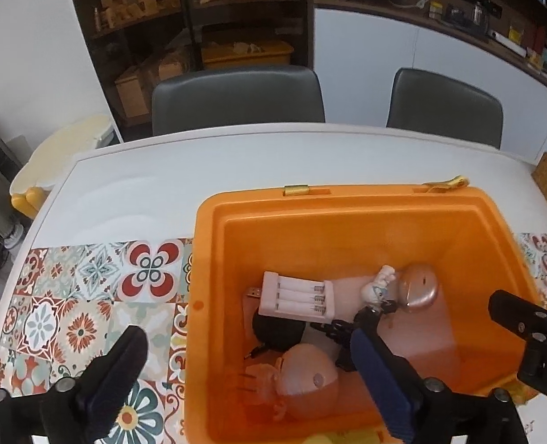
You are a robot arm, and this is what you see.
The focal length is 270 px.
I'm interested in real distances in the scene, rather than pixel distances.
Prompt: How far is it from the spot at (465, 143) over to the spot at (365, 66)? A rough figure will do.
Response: 487 mm or so.

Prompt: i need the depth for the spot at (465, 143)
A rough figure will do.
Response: 565 mm from the camera.

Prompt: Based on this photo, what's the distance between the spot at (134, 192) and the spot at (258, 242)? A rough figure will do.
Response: About 319 mm apart.

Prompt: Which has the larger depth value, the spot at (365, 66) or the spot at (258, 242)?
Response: The farther one is the spot at (365, 66).

